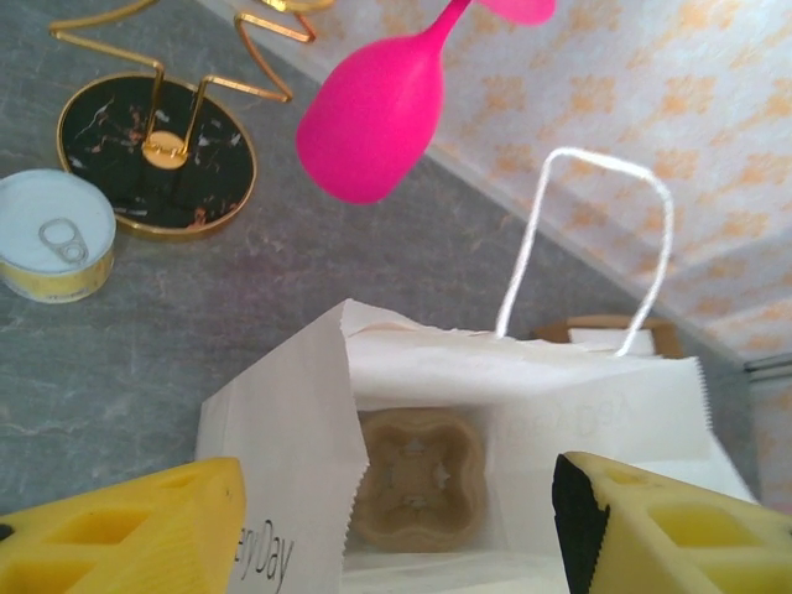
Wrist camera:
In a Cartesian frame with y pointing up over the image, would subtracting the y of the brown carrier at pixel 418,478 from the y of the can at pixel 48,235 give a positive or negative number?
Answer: Positive
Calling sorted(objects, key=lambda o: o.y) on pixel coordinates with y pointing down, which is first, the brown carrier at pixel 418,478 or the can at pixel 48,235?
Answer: The can
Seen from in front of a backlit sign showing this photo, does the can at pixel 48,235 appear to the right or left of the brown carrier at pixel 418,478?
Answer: Left
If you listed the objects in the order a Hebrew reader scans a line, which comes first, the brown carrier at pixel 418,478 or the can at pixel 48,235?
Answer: The brown carrier
